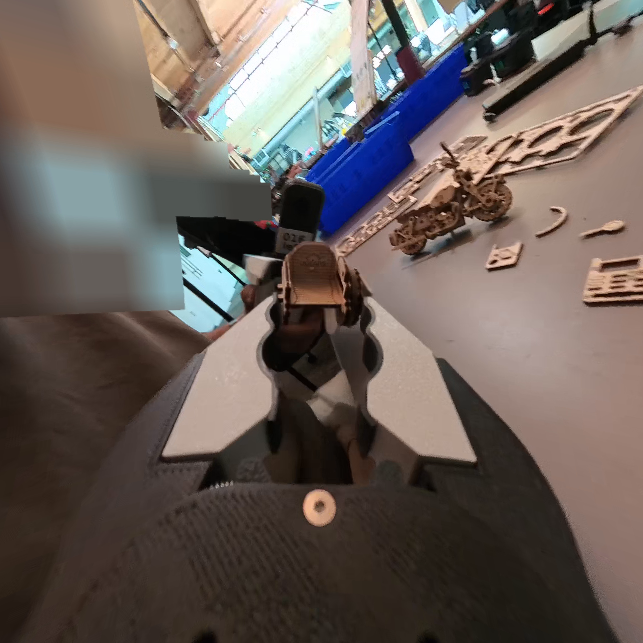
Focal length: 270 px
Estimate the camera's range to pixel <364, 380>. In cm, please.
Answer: Roughly 24.0 centimeters
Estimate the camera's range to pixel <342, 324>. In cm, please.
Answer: Roughly 14.6 centimeters
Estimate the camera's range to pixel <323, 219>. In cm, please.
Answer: Roughly 65.2 centimeters
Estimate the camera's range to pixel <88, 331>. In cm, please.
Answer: Roughly 23.2 centimeters
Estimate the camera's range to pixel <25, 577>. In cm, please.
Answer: Roughly 12.0 centimeters
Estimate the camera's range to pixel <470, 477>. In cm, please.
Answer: Roughly 5.9 centimeters
